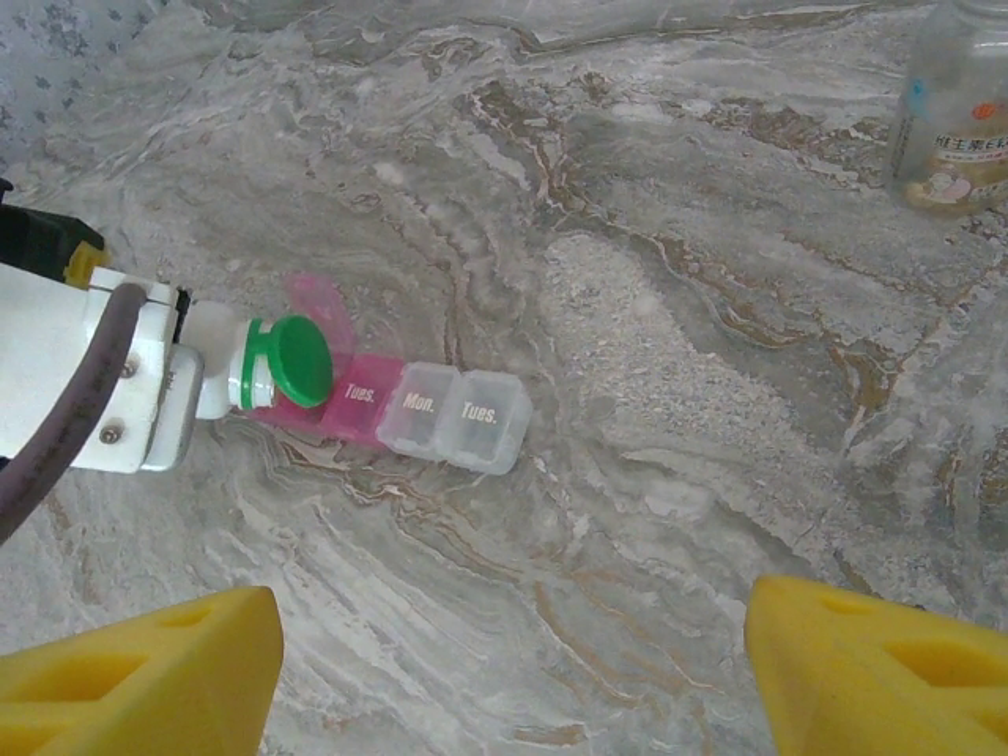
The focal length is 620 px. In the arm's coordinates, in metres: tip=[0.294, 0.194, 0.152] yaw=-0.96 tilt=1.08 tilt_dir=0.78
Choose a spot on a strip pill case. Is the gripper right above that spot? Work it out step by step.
Strip pill case: at (426, 413)
Going straight down, the gripper lands at: (636, 712)
Offset right in the image ≈ -0.069 m
Offset up in the image ≈ 0.111 m
Image right, in the arm's axes = (cos(yaw), sin(yaw)) = (cos(-0.96), sin(-0.96)) = (0.574, -0.819)
Image up, in the arm's axes = (-sin(yaw), cos(yaw)) = (0.819, 0.574)
Move = offset right × image right + offset up × image up = -0.069 × (0.574, -0.819) + 0.111 × (0.819, 0.574) = (0.051, 0.120) m
Goal = tip + move = (0.294, 0.194) + (0.051, 0.120) = (0.345, 0.314) m
Length of the move = √(0.051² + 0.120²) = 0.130 m
Lined up (within 0.02 m)? 0.130 ≥ 0.02, so no
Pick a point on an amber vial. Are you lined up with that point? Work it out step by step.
Amber vial: at (955, 101)
Going straight down, the gripper lands at: (636, 712)
Offset right in the image ≈ 0.146 m
Offset up in the image ≈ 0.180 m
Image right, in the arm's axes = (cos(yaw), sin(yaw)) = (cos(-0.96), sin(-0.96)) = (0.574, -0.819)
Image up, in the arm's axes = (-sin(yaw), cos(yaw)) = (0.819, 0.574)
Move = offset right × image right + offset up × image up = 0.146 × (0.574, -0.819) + 0.180 × (0.819, 0.574) = (0.231, -0.016) m
Goal = tip + move = (0.294, 0.194) + (0.231, -0.016) = (0.525, 0.178) m
Length of the move = √(0.231² + (-0.016)²) = 0.232 m
Lined up (within 0.02 m)? 0.232 ≥ 0.02, so no
